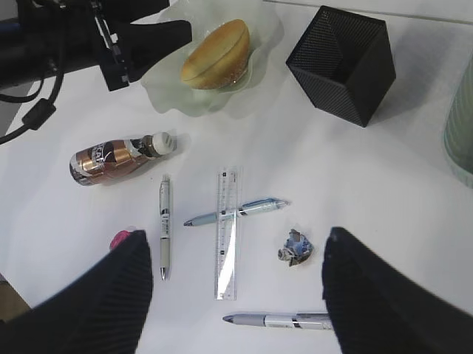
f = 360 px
Question: Looking at this frame, how far are the fingertips from the ruler? Give it in cm. Round it. Write numbers in words.
Answer: Thirty-five centimetres

Question: Tell me the along-axis distance from the gripper's tips to the small crumpled paper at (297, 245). Give it in cm. Round it. Write numbers in words.
Answer: Twenty-three centimetres

Question: How far do the fingertips need to slide left or right to match up with the small crumpled paper? Give it in cm. Round it. Write numbers in words.
Answer: Right: seven centimetres

